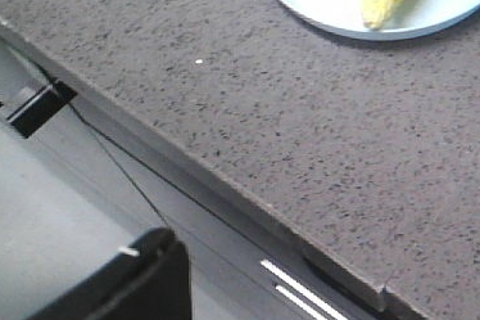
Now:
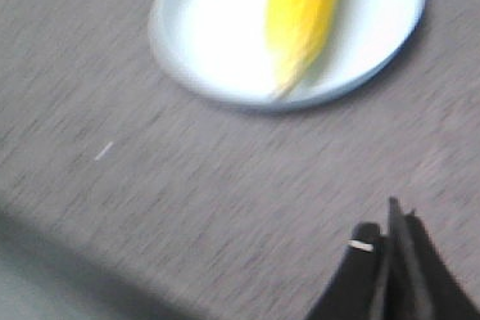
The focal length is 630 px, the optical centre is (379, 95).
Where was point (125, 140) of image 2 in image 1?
[217, 54]
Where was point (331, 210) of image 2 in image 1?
[416, 147]
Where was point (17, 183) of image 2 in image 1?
[114, 84]
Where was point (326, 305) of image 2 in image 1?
on the gripper
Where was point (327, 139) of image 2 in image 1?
[416, 76]
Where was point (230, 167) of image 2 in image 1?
[318, 93]
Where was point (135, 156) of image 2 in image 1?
[227, 71]
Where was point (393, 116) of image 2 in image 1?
out of view
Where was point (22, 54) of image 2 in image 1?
out of view
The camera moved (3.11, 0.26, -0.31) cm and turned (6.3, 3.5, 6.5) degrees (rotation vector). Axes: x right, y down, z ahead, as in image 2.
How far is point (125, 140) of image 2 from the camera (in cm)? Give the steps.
Match in image 1: (217, 54)
Lens distortion: small
Without the rotation = (217, 54) rotated by (-6.3, -3.5, -6.5) degrees = (175, 144)
Shift in x = 175 - 125 = 50 px
Pixels from centre = 175 - 379 = -204 px
Depth = (focal length · move right - pixels from centre · move ahead) / shift = (630 · 3.11 - (-204) · (-0.31)) / 50 = (1959.3 - 63.24) / 50 = 1896.06 / 50 = 37.9 cm
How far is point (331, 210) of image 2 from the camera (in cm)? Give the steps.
Match in image 1: (416, 147)
Lens distortion: small
Without the rotation = (416, 147) rotated by (-6.3, -3.5, -6.5) degrees = (387, 215)
Shift in x = 387 - 331 = 56 px
Pixels from centre = 387 - 379 = 8 px
Depth = (focal length · move right - pixels from centre · move ahead) / shift = (630 · 3.11 - 8 · (-0.31)) / 56 = (1959.3 - (-2.48)) / 56 = 1961.78 / 56 = 35.0 cm
